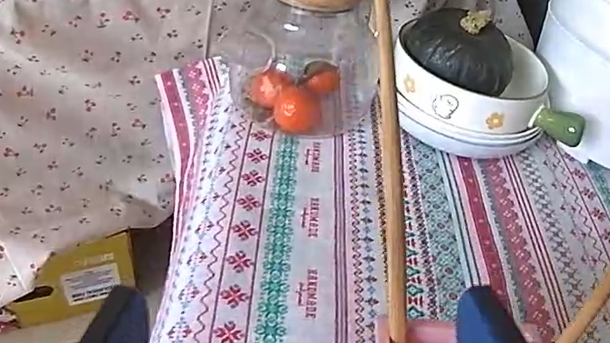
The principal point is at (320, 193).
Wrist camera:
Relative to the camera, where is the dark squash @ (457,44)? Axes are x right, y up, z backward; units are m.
(0.134, 0.097, -0.437)
